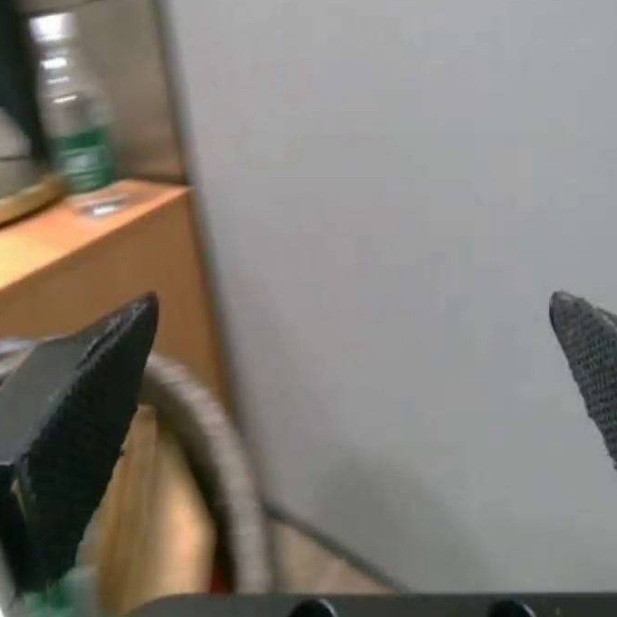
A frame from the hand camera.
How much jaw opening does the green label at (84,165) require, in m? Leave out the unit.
0.064
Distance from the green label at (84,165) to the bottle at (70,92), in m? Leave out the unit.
0.069
